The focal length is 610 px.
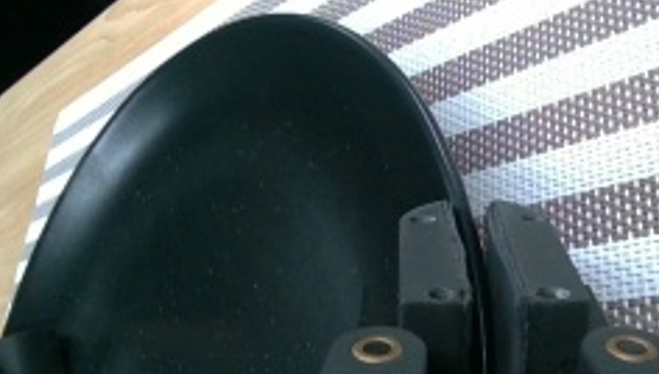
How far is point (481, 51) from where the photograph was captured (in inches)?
6.00

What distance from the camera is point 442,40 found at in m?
0.165

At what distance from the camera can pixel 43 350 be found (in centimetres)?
22.6

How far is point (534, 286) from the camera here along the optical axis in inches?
2.87

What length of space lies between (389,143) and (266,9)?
0.441ft

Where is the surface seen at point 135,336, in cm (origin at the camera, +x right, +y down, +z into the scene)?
(-6.5, 5.1, 21.6)

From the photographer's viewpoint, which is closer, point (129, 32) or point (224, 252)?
point (224, 252)

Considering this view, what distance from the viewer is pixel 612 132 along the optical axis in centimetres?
11.7

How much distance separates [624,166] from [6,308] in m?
0.343

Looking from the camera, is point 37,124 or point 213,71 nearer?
point 213,71

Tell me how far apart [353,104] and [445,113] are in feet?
0.081

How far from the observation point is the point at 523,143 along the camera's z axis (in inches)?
5.25

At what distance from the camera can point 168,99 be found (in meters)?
0.221

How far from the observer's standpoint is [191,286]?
204 mm

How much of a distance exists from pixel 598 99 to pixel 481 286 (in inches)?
2.31

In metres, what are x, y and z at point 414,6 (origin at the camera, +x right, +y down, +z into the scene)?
(0.025, -0.052, 0.178)

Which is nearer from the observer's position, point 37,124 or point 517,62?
point 517,62

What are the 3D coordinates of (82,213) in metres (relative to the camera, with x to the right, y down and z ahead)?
(-0.091, 0.010, 0.242)

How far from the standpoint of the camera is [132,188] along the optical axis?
9.23 inches

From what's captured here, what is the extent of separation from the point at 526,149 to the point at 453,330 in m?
0.072

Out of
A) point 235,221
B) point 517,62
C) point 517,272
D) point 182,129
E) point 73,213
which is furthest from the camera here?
point 73,213

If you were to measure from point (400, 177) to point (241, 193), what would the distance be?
83 millimetres

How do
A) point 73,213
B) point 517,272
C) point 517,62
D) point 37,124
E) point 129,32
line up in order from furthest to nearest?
point 37,124, point 129,32, point 73,213, point 517,62, point 517,272
